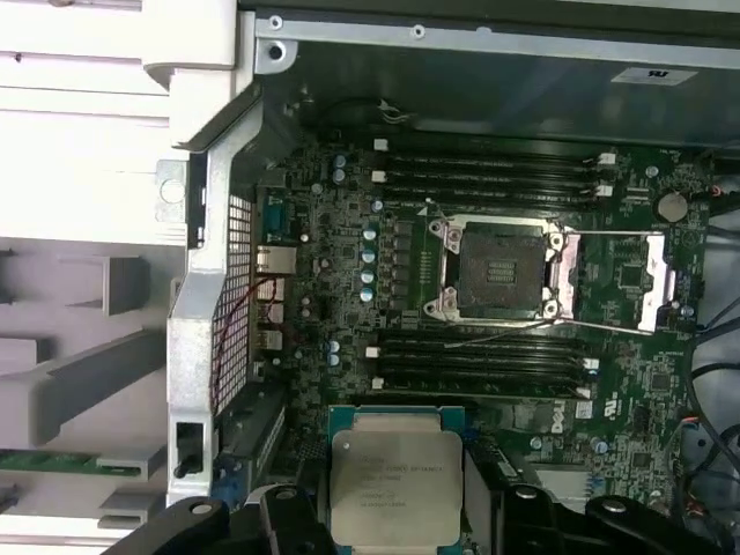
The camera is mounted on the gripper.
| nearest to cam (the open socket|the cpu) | The cpu |
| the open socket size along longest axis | 139 mm |
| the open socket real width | 69 mm |
